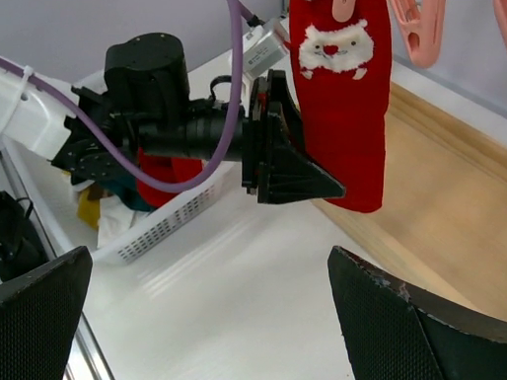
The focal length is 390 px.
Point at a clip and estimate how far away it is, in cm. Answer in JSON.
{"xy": [346, 1], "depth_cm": 25.2}
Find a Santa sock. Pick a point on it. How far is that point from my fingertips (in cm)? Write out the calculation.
Where the fingertips would meet: at (208, 254), depth ≈ 14.9 cm
Santa sock: at (339, 59), depth ≈ 27.8 cm
Ahead = object depth - fingertip depth = 27.8 - 14.9 = 12.9 cm
Right of the fingertips ≈ 9.2 cm
Down from the fingertips ≈ -12.3 cm
Straight-line distance = √(ahead² + right² + down²) = √(12.9² + 9.2² + (-12.3)²) = 20.1 cm
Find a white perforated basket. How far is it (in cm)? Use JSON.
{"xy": [164, 217], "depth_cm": 48.7}
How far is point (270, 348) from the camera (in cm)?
46.9
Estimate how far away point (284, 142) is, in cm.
32.0
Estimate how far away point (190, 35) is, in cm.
84.8
